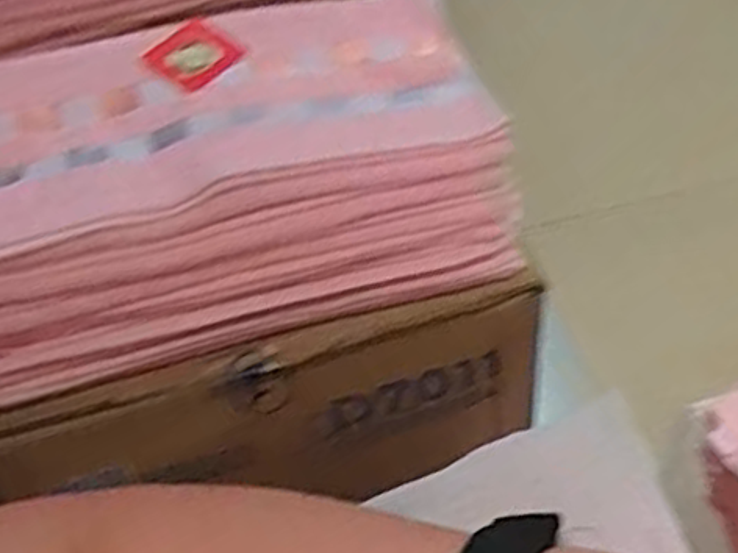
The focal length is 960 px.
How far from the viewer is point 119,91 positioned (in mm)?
612

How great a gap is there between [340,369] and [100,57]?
0.840 ft

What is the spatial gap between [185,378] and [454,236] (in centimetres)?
18.3

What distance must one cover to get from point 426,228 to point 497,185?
5.0cm

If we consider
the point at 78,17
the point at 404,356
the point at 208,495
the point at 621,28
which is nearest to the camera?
the point at 208,495

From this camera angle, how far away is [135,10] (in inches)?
32.51

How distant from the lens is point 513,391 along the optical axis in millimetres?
665

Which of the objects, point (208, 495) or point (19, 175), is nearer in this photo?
point (208, 495)

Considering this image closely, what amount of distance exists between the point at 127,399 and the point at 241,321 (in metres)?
0.084

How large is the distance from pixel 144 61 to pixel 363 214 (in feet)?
0.621

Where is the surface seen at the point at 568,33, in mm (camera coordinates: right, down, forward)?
(312, -380, 1495)

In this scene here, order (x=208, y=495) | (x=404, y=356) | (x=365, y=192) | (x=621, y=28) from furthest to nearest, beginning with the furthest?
(x=621, y=28) > (x=404, y=356) > (x=365, y=192) > (x=208, y=495)

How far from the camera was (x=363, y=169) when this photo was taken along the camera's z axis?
1.773ft

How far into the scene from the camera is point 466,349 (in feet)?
2.008

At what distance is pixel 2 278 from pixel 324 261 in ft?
0.584

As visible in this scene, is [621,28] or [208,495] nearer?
[208,495]

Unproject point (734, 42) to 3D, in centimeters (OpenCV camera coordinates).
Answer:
(55.9, -35.8, 145.4)

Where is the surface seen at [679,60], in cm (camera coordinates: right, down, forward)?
(47.3, -32.9, 144.9)

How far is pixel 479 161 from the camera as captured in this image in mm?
552

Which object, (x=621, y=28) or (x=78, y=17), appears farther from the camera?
(x=621, y=28)

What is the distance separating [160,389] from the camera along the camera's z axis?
581 mm

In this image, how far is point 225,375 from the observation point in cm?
58.4

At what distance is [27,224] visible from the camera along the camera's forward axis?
54.1 cm
